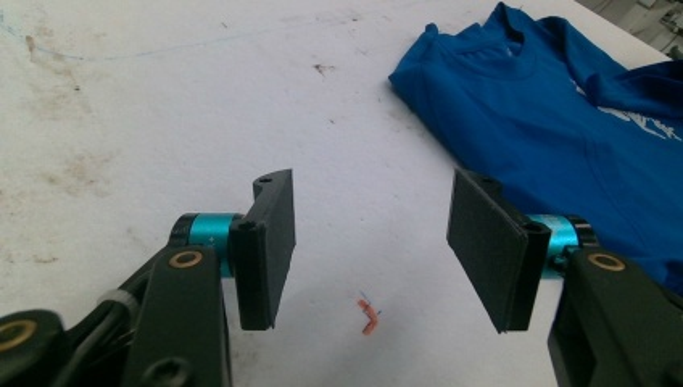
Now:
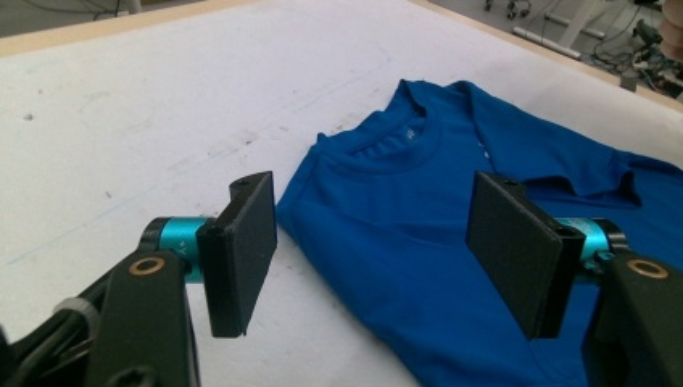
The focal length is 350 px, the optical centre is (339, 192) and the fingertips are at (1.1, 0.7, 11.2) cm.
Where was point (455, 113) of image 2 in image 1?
[546, 48]
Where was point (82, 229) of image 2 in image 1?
[203, 46]
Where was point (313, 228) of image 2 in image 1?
[443, 89]
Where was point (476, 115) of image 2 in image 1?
[569, 52]
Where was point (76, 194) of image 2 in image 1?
[193, 16]
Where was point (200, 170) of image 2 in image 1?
[312, 28]
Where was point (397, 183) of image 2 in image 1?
[501, 87]
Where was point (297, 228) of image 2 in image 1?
[426, 86]
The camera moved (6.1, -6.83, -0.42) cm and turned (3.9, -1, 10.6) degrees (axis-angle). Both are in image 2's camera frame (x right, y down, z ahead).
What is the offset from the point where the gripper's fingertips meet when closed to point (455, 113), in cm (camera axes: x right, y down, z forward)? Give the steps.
In image 1: (546, 48)
Lens distortion: small
Without the rotation = (546, 48) rotated by (-3.9, 1, -10.6) degrees = (521, 39)
Disparity in y = 39 - 113 = -74 px
Pixels from centre = 39 - 192 = -153 px
Depth = (focal length · move down - pixels from centre · move ahead) / disparity = (350 · (-6.83) - (-153) · (-0.42)) / (-74) = (-2390.5 - 64.26) / (-74) = -2454.76 / (-74) = 33.2 cm
Right of the camera = (x - centre x) · depth / focal length = (455 - 339) · 33.2 / 350 = 11.0 cm
Down from the camera = (y - centre y) · depth / focal length = (113 - 192) · 33.2 / 350 = -7.5 cm
From the fingertips = (right, down, depth) - fingertips = (11.0, -7.5, 33.2) - (1.1, 0.7, 11.2) = (9.9, -8.2, 22.0) cm
Between the fingers? no
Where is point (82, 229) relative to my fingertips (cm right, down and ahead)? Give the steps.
In image 1: (203, 46)
Lens distortion: small
Without the rotation = (203, 46) rotated by (-3.9, 1, -10.6) degrees = (191, 100)
Disparity in y = 100 - 229 = -129 px
Pixels from centre = 100 - 192 = -92 px
Depth = (focal length · move down - pixels from centre · move ahead) / disparity = (350 · (-6.83) - (-92) · (-0.42)) / (-129) = (-2390.5 - 38.64) / (-129) = -2429.14 / (-129) = 18.8 cm
Right of the camera ≈ -14.0 cm
Down from the camera ≈ 2.0 cm
From the fingertips = (right, down, depth) - fingertips = (-14.0, 2.0, 18.8) - (1.1, 0.7, 11.2) = (-15.1, 1.3, 7.6) cm
Between the fingers? no
